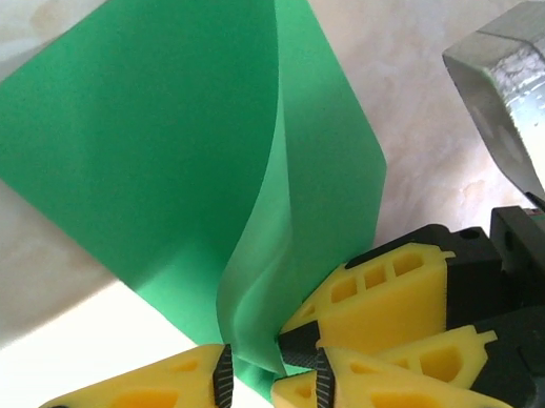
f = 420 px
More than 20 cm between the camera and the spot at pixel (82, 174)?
no

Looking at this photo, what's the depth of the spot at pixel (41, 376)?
10.3 cm

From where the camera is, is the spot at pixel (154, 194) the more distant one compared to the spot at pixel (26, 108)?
yes

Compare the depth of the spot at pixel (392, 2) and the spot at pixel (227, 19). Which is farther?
the spot at pixel (392, 2)

